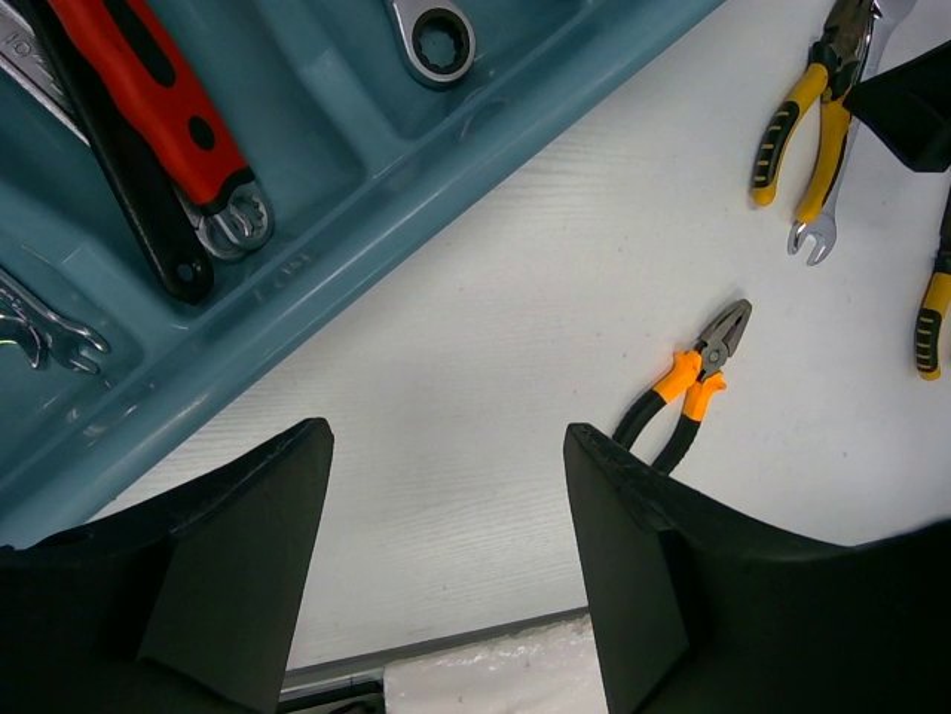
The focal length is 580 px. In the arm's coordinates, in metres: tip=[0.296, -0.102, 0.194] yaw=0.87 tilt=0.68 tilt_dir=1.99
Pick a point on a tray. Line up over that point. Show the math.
Tray: at (445, 164)
Going straight down, the gripper lands at: (352, 310)
Offset right in the picture ≈ 0.026 m
Offset up in the picture ≈ 0.070 m
Picture right, in the arm's axes = (cos(yaw), sin(yaw)) = (cos(0.87), sin(0.87)) = (0.645, 0.764)
Picture up, in the arm's axes = (-sin(yaw), cos(yaw)) = (-0.764, 0.645)
Move = offset right × picture right + offset up × picture up = 0.026 × (0.645, 0.764) + 0.070 × (-0.764, 0.645) = (-0.037, 0.065) m
New position = tip + move = (0.296, -0.102) + (-0.037, 0.065) = (0.259, -0.037) m
Distance to move = √((-0.037)² + 0.065²) = 0.075 m
Lined up already (within 0.02 m)? 0.075 ≥ 0.02, so no
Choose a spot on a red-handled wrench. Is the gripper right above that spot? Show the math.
Red-handled wrench: at (164, 112)
Going straight down, the gripper lands at: (352, 310)
Offset right in the picture ≈ -0.074 m
Offset up in the picture ≈ 0.091 m
Picture right, in the arm's axes = (cos(yaw), sin(yaw)) = (cos(0.87), sin(0.87)) = (0.645, 0.764)
Picture up, in the arm's axes = (-sin(yaw), cos(yaw)) = (-0.764, 0.645)
Move = offset right × picture right + offset up × picture up = -0.074 × (0.645, 0.764) + 0.091 × (-0.764, 0.645) = (-0.117, 0.002) m
New position = tip + move = (0.296, -0.102) + (-0.117, 0.002) = (0.179, -0.100) m
Distance to move = √((-0.117)² + 0.002²) = 0.117 m
Lined up (within 0.02 m)? 0.117 ≥ 0.02, so no
